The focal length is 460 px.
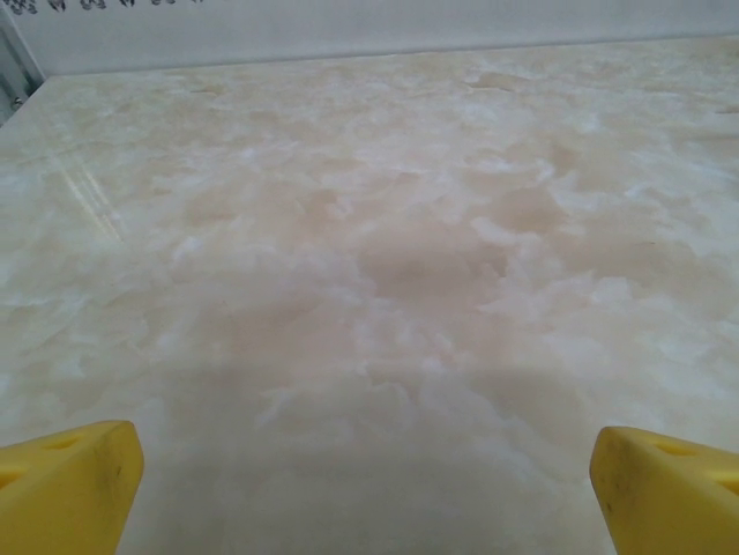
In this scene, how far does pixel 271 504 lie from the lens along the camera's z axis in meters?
0.150

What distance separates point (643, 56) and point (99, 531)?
43.8cm

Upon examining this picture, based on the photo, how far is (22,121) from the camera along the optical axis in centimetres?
33.9

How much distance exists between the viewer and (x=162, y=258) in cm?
23.0

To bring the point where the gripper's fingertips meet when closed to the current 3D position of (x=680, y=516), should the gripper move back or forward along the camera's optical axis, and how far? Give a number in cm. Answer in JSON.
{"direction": "back", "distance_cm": 2.5}

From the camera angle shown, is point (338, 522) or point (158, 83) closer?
point (338, 522)

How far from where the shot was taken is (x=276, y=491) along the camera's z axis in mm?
152

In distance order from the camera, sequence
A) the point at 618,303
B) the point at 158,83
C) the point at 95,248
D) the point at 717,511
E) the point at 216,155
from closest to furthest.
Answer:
the point at 717,511
the point at 618,303
the point at 95,248
the point at 216,155
the point at 158,83

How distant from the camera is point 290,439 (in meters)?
0.164

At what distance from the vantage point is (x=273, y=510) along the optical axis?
5.85 inches

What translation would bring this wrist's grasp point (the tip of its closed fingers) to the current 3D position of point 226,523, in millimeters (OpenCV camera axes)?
(-45, 44, 53)

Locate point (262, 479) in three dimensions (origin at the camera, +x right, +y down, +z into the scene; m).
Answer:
(-0.034, 0.068, 0.156)

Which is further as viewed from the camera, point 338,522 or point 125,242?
point 125,242

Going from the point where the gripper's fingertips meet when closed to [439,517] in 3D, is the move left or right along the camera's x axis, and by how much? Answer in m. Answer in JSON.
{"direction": "right", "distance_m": 0.024}

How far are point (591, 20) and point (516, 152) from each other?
0.676ft

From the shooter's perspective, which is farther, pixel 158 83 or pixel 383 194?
pixel 158 83

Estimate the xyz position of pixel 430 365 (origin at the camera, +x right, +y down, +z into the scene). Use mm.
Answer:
(27, 34, 181)

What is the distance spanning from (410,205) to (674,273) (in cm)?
12.9

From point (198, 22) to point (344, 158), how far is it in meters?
0.233

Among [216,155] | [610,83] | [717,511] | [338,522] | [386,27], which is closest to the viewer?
[717,511]

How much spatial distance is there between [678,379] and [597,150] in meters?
0.154

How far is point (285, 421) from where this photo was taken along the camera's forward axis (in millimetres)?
169

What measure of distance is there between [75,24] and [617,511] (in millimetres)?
509

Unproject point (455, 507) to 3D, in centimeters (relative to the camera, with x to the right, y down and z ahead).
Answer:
(3.0, 7.3, 14.6)

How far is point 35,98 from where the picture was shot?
364 millimetres

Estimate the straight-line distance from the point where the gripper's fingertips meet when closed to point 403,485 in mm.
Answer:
68

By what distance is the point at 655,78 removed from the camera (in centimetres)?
32.6
